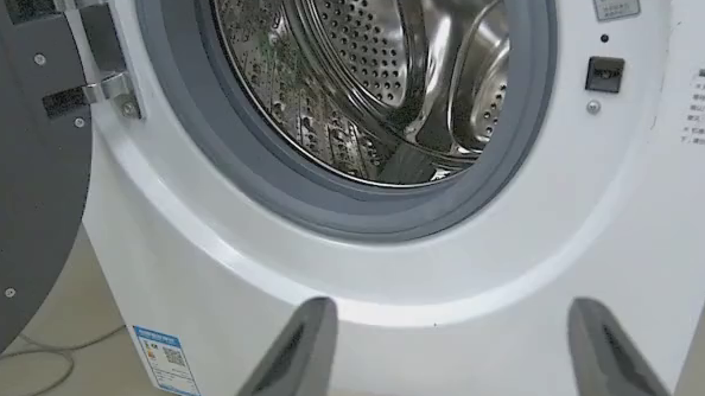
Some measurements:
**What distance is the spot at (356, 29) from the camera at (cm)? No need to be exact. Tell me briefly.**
Measured from the camera, the spot at (356, 29) is 86cm away.

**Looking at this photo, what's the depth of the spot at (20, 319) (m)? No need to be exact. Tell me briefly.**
The spot at (20, 319) is at a depth of 0.53m.

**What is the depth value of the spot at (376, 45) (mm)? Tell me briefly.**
The z-distance from the camera to the spot at (376, 45) is 852mm.

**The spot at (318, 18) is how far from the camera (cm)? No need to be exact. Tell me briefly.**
From where the picture was taken, the spot at (318, 18) is about 88cm away.

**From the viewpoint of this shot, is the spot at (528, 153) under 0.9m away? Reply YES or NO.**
YES

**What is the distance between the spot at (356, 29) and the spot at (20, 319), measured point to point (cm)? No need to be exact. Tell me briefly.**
The distance of the spot at (356, 29) from the spot at (20, 319) is about 55cm.

